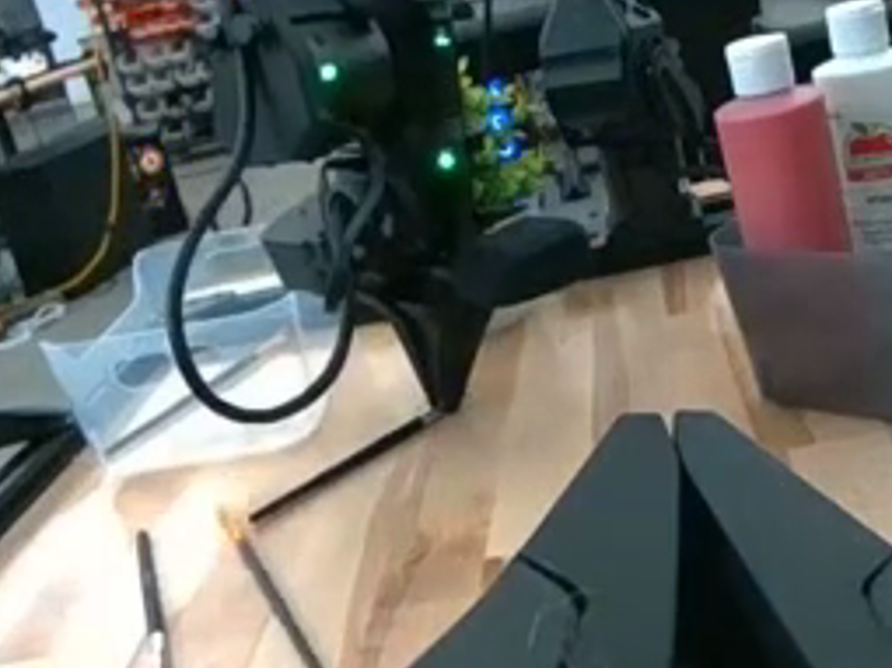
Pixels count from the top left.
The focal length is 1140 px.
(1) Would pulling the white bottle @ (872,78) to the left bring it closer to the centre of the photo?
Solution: Yes
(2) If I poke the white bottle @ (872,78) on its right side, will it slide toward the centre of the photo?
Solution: Yes
